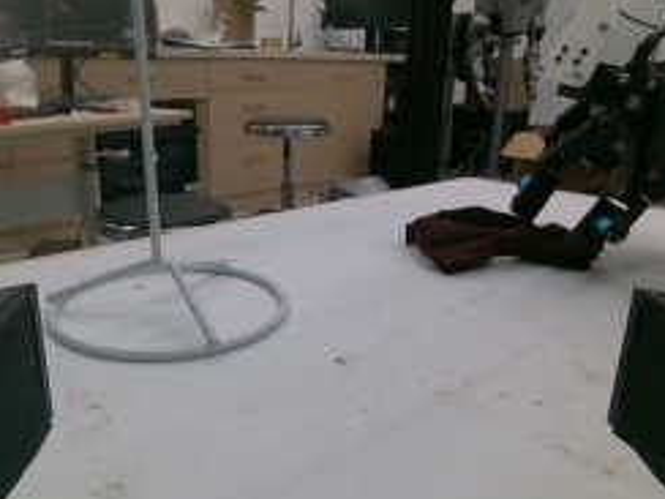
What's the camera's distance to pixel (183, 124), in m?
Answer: around 2.808 m
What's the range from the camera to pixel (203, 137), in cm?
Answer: around 290.1 cm
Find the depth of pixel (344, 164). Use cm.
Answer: around 358.8 cm
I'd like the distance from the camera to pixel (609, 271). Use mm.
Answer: around 439 mm
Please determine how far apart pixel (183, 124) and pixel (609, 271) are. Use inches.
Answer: around 102.8 in
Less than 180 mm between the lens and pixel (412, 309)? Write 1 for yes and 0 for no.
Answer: 0
